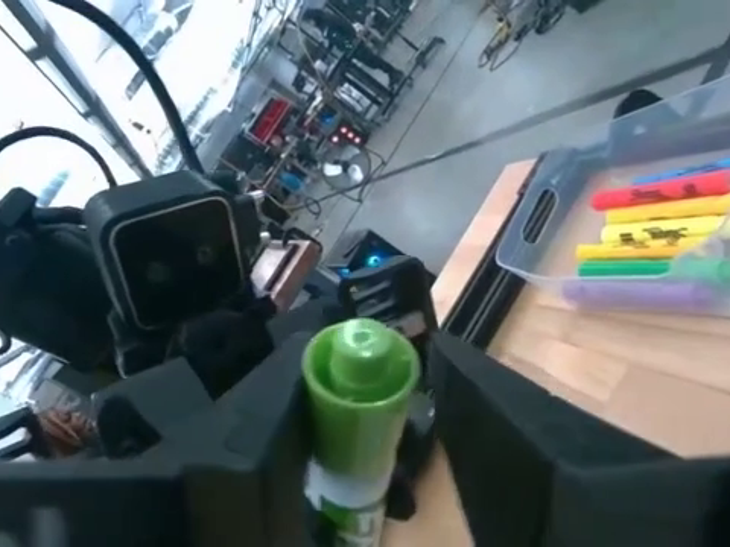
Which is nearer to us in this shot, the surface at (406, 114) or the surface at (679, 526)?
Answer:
The surface at (679, 526), it seems.
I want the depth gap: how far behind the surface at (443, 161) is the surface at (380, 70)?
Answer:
The surface at (380, 70) is farther by 3.6 ft.
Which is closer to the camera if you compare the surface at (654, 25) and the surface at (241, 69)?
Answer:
It's the surface at (654, 25).
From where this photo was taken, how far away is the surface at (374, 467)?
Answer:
I'd estimate 0.3 ft.
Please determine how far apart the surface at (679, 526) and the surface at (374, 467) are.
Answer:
Just about 0.2 ft.
